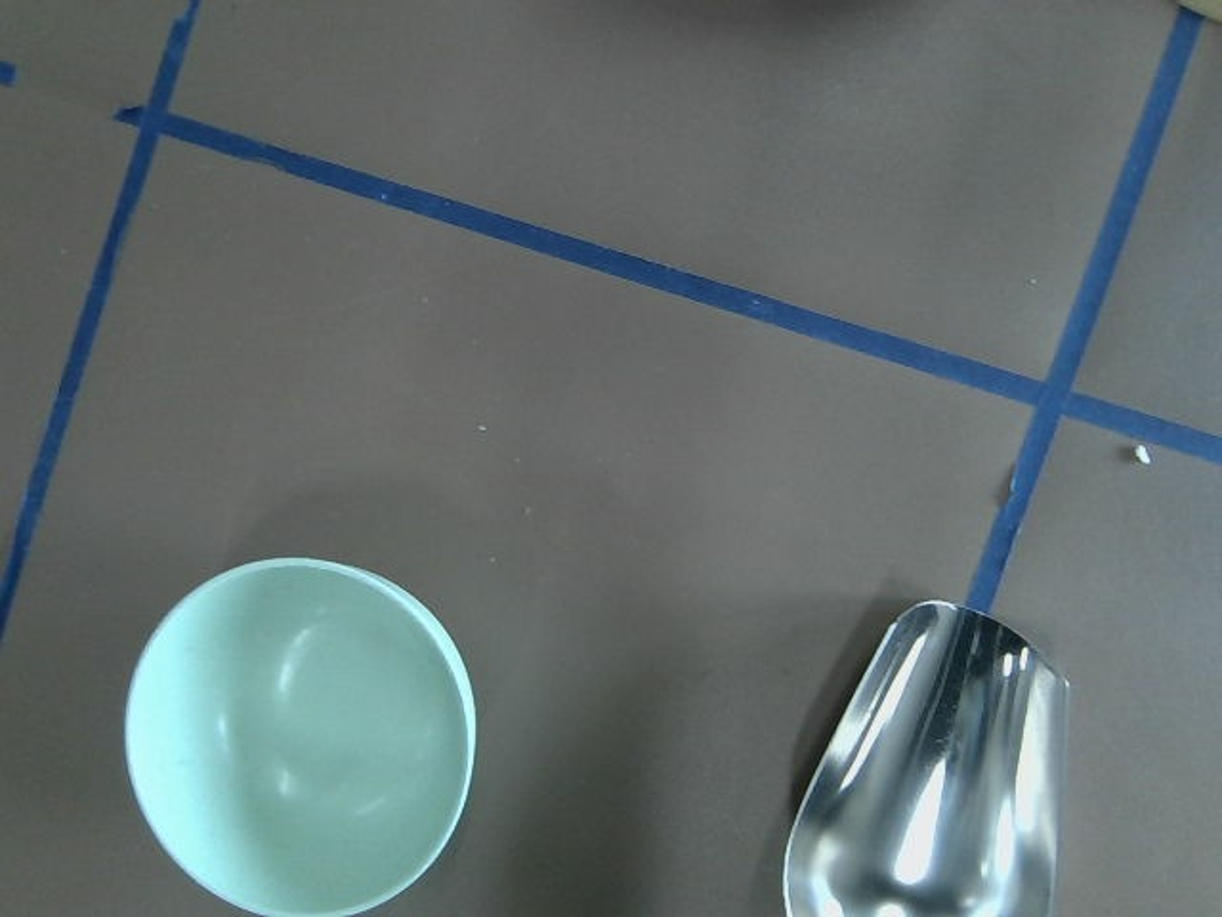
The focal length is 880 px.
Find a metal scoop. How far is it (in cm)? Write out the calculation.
Position in the image: (936, 774)
Endpoints: (821, 755), (1065, 775)
Size in pixels = sqrt((1065 - 821)^2 + (775 - 755)^2) = 245 px
Actual size: about 9.5 cm
Depth = focal length * actual size / size in pixels = 880 * 9.5 / 245 = 34.1 cm
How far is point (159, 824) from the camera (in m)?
0.343
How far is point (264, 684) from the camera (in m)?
0.374
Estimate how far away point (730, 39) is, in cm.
36.0
